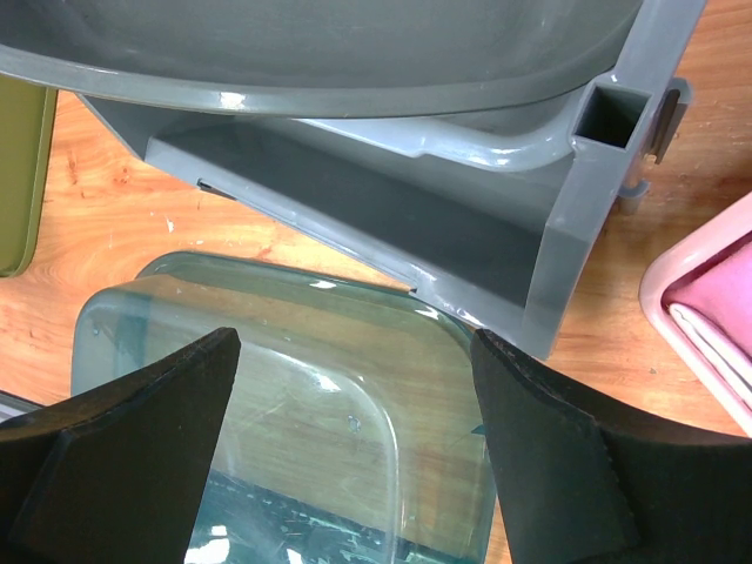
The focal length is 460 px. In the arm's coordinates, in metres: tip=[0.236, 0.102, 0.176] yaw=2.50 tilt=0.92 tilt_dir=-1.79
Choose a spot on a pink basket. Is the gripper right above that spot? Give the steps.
Pink basket: at (730, 226)
Where the gripper would land: (436, 312)
Offset right in the picture ~ 0.112 m
Offset up in the picture ~ 0.039 m
Picture right, in the arm's axes = (cos(yaw), sin(yaw)) = (cos(2.50), sin(2.50)) = (-0.801, 0.598)
Picture up, in the arm's axes = (-sin(yaw), cos(yaw)) = (-0.598, -0.801)
Move = offset right * picture right + offset up * picture up = 0.112 * (-0.801, 0.598) + 0.039 * (-0.598, -0.801) = (-0.113, 0.036) m
New position = tip + move = (0.236, 0.102) + (-0.113, 0.036) = (0.123, 0.138) m
Distance to move = sqrt((-0.113)**2 + 0.036**2) = 0.119 m
Lined up (within 0.02 m)? 0.119 >= 0.02, so no
